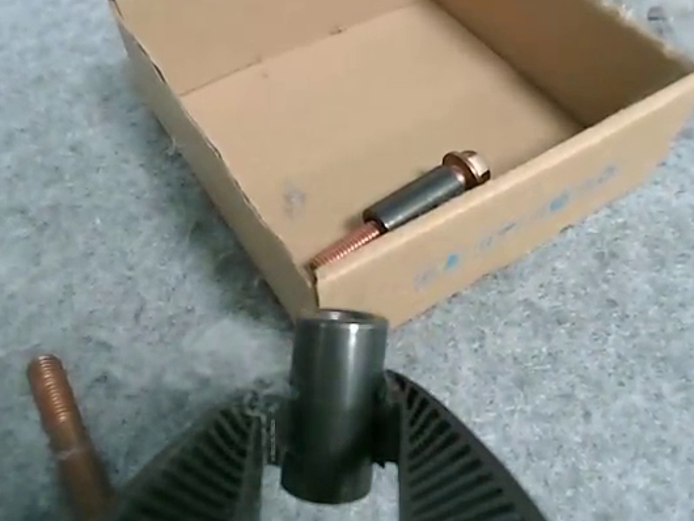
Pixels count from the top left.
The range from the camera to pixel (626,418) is 0.178 meters.
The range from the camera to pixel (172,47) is 0.244 meters.
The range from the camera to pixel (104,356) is 0.194 meters.
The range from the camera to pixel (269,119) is 0.254 meters.
